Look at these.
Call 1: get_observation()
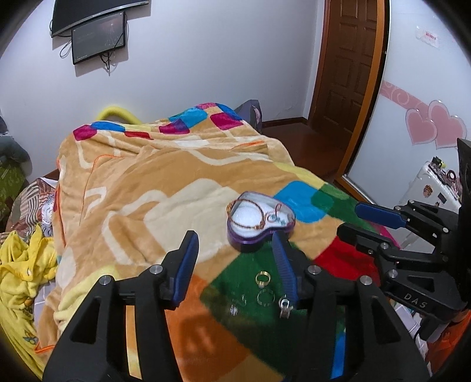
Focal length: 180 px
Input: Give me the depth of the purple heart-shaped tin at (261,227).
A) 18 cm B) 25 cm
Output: B
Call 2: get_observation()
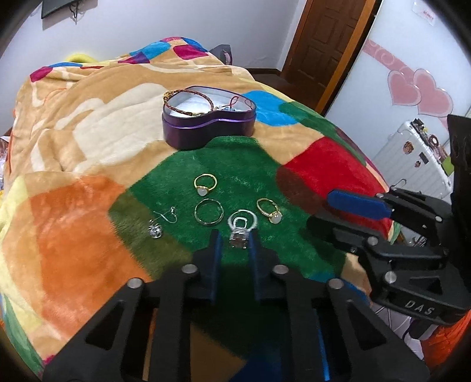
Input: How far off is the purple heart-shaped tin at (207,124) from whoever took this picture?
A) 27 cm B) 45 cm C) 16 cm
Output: C
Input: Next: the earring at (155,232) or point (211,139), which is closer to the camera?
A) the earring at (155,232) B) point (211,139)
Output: A
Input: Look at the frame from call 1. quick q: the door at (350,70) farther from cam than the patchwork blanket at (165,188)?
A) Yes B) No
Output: A
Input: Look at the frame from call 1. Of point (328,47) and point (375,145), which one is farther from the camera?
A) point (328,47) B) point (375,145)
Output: A
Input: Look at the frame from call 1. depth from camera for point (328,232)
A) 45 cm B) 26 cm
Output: B
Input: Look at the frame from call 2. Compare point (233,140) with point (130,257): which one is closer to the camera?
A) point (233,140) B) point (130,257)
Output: B
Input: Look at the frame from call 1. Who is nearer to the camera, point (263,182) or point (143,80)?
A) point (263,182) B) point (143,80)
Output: A
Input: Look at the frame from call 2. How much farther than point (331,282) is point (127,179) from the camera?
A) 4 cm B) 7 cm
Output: B
